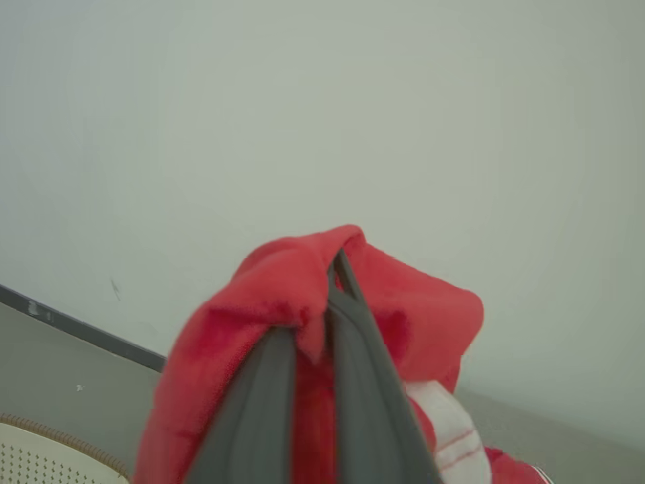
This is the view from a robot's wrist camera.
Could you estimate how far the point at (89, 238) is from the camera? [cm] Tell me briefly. That's 63.4cm.
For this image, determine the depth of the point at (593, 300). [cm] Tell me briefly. That's 52.8cm.
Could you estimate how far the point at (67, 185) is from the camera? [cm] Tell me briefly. Close to 60.3cm.
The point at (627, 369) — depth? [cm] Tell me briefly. 55.6cm from the camera.
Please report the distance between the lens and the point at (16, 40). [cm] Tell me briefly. Somewhere near 52.6cm.
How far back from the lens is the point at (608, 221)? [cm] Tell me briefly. It's about 48.9cm away.
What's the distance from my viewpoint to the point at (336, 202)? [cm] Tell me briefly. Its depth is about 53.9cm.
